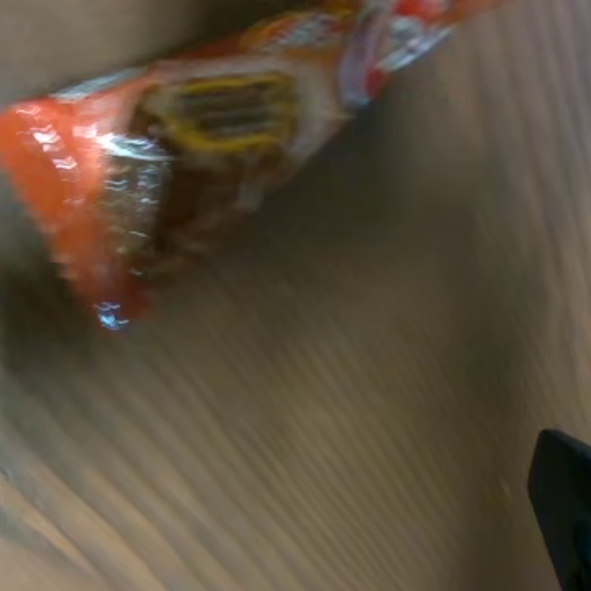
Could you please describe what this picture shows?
A blurry close-up shows a shiny orange and brown wrapped packet lying on a brown, wood-like surface, with a dark object at the lower right edge.
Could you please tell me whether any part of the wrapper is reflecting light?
Yes, there are bright reflections on the wrapper.
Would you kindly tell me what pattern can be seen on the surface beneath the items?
The surface has a streaky, wood-grain-like pattern.
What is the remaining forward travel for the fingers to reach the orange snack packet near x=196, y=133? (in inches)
1.9
